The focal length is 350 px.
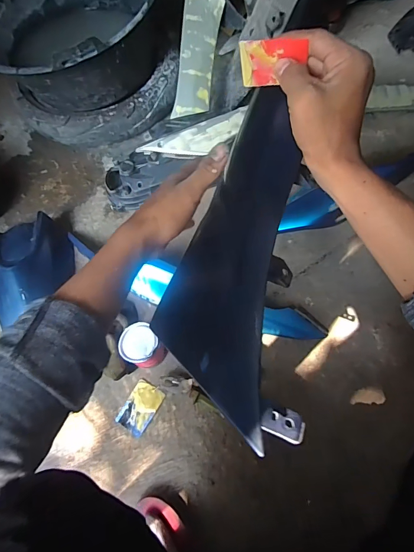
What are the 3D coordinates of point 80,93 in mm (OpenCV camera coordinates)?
(-297, -429, 823)

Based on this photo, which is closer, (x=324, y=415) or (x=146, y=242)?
(x=146, y=242)

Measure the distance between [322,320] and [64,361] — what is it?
53.9cm

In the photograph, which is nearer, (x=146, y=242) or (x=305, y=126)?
(x=305, y=126)

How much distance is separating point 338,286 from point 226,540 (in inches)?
19.05

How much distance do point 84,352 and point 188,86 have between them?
2.350ft

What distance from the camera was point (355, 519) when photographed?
526 millimetres

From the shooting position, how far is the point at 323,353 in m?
0.660

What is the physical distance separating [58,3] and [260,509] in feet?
4.230

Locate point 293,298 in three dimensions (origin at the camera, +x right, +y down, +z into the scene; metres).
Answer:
(0.178, 0.046, 0.718)

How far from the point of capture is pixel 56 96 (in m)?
0.839

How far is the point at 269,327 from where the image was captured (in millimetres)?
660

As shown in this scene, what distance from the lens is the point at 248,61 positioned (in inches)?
12.35

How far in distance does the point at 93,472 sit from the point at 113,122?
29.96 inches

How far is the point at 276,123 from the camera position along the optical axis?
1.121 feet

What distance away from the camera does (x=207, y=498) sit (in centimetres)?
57.8

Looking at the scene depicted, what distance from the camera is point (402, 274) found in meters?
0.295

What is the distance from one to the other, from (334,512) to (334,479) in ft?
0.149

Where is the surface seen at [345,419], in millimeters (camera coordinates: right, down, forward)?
(239, 248, 607)

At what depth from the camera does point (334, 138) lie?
287mm

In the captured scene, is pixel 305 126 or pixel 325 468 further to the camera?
pixel 325 468

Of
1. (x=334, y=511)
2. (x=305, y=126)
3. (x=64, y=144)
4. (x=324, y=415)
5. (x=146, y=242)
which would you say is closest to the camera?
(x=305, y=126)

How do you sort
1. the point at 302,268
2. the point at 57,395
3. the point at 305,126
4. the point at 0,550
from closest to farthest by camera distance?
1. the point at 0,550
2. the point at 57,395
3. the point at 305,126
4. the point at 302,268
